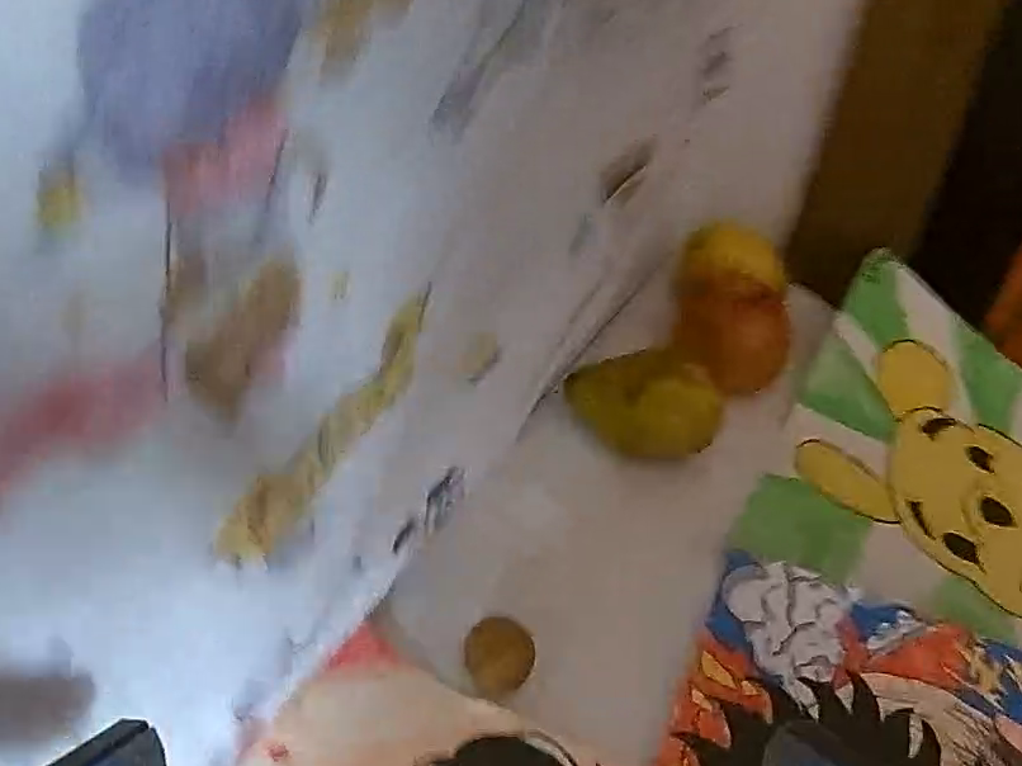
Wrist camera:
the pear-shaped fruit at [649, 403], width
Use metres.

around 0.063 metres

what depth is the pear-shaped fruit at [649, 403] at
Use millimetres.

around 411 millimetres

